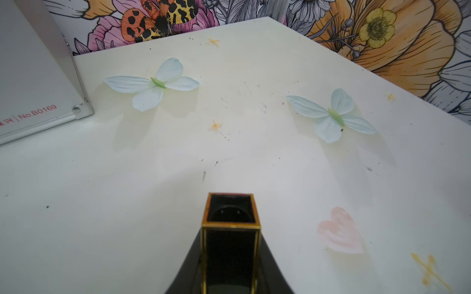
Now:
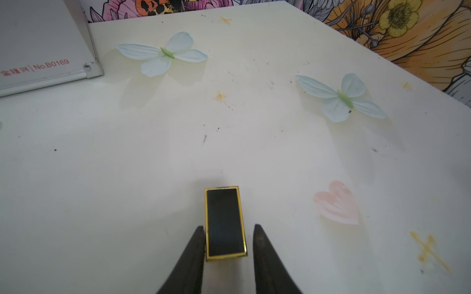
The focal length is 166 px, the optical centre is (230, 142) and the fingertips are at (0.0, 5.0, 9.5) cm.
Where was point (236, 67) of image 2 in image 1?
[228, 92]
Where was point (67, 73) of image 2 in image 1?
[55, 118]
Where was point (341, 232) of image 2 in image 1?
[346, 262]
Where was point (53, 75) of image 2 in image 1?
[40, 121]
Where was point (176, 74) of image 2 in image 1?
[169, 106]
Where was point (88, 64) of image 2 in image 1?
[77, 106]
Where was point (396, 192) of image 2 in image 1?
[393, 212]
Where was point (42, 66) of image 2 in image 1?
[27, 115]
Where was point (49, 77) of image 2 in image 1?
[36, 124]
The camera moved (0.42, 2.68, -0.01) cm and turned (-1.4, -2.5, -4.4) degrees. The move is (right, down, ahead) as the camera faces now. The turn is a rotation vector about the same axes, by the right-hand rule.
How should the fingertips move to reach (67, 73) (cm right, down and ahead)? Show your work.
Match in image 1: (55, 118)
Lens distortion: small, but non-square pixels can throw off triangulation
Depth by eye ≈ 16.8 cm
Right of the camera ≈ -16.6 cm
Down from the camera ≈ -6.5 cm
Offset = (right, down, depth) − fingertips = (-16.6, -6.5, 16.8) − (0.0, 5.0, 9.5) = (-16.6, -11.5, 7.3) cm
Between the fingers? no
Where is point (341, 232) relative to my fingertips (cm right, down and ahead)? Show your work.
Match in image 1: (346, 262)
Lens distortion: small
Without the rotation = (346, 262) rotated by (1.4, 2.5, 4.4) degrees = (345, 268)
Disparity in y = 268 − 232 = 36 px
Pixels from centre = 268 − 142 = 126 px
Depth = (focal length × move down − pixels from centre × move ahead) / disparity = (166 × 2.68 − 126 × (-0.01)) / 36 = (444.88 − (-1.26)) / 36 = 446.14 / 36 = 12.4 cm
Right of the camera ≈ 8.3 cm
Down from the camera ≈ 6.4 cm
Offset = (right, down, depth) − fingertips = (8.3, 6.4, 12.4) − (0.0, 5.0, 9.5) = (8.3, 1.4, 2.9) cm
Between the fingers? no
